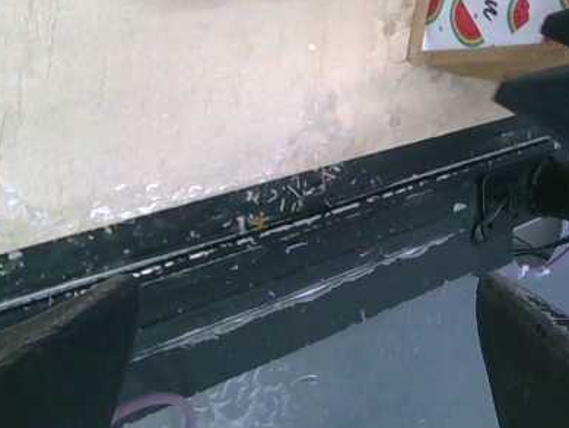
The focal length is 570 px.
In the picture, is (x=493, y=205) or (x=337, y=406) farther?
(x=493, y=205)

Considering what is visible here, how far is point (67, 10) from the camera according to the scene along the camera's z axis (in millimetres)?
351

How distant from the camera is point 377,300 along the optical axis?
0.53m

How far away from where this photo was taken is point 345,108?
0.47 m

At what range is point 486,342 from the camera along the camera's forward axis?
13.5 cm

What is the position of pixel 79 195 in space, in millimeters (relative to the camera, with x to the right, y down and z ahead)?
(-132, -13, 382)

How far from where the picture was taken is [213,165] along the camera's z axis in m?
0.42

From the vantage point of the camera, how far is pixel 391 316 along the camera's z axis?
0.54m

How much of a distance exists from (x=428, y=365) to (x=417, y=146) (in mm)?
229

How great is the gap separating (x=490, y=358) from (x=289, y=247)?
1.121 ft

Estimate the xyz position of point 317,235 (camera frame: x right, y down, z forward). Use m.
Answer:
(0.028, 0.018, 0.480)

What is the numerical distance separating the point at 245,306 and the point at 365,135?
0.17 meters

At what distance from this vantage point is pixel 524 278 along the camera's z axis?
63.6 cm

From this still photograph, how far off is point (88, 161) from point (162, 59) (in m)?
0.08

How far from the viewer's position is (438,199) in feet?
1.78

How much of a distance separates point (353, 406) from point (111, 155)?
32.3 centimetres

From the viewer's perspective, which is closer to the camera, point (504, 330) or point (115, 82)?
point (504, 330)

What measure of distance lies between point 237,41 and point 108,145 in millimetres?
116

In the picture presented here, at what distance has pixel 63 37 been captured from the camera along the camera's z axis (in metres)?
0.35

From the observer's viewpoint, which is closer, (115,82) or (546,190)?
(115,82)

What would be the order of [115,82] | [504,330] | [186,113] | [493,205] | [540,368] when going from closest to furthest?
[540,368]
[504,330]
[115,82]
[186,113]
[493,205]

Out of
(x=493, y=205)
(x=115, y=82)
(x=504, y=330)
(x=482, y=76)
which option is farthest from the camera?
(x=493, y=205)

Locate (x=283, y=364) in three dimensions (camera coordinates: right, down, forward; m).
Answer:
(0.000, 0.126, 0.487)
